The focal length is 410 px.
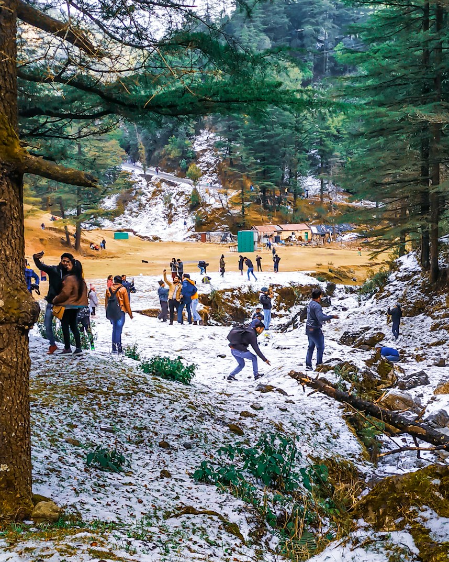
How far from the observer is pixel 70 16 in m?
2.81

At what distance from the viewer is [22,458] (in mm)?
3098

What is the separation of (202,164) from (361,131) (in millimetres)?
50209

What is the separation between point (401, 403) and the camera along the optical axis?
7.97 meters

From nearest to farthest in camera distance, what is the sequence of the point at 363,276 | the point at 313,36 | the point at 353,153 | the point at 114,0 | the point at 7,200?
the point at 7,200 → the point at 114,0 → the point at 363,276 → the point at 353,153 → the point at 313,36

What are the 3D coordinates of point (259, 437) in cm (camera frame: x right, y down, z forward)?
(52, 226, 603)

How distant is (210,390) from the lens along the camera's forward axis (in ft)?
26.9

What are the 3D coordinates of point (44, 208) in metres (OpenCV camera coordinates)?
(-20.20, -8.18, 46.30)

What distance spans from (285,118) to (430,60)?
26922mm

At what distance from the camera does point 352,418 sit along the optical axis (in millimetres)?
7653

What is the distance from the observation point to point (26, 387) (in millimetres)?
3168

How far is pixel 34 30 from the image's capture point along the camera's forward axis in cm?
377

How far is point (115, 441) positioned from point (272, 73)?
202 inches

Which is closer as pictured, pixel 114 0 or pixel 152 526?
pixel 152 526

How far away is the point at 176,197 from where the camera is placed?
57.9 meters

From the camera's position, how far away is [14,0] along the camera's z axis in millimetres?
3017

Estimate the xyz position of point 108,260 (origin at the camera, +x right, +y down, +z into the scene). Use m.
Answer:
(-9.92, -1.84, 35.30)

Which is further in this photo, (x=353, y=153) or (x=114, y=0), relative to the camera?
(x=353, y=153)

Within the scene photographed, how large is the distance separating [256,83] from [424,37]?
8.67 meters

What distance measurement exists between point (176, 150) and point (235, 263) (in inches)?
1437

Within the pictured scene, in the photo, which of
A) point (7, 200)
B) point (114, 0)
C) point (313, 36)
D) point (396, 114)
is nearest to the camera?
point (7, 200)

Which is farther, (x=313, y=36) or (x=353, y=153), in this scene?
(x=313, y=36)

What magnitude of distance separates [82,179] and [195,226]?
49993mm
